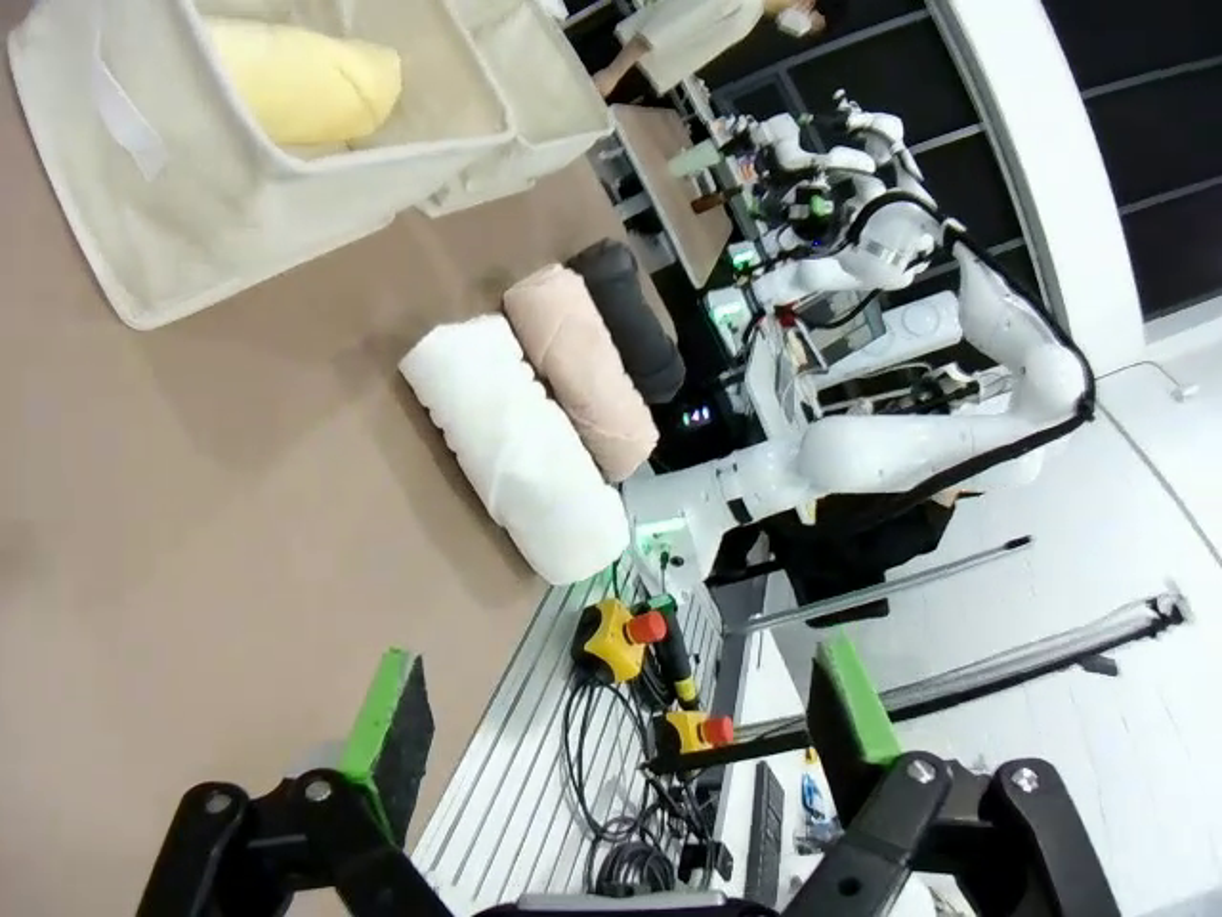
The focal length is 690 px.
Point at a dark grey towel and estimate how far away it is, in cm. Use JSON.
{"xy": [652, 358], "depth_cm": 80.6}
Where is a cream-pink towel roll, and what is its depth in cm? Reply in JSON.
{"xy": [562, 333], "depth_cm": 62.0}
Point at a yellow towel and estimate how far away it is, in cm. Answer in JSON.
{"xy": [312, 86], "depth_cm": 37.6}
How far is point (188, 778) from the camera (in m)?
0.242
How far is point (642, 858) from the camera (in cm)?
75.7
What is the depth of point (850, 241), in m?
1.059
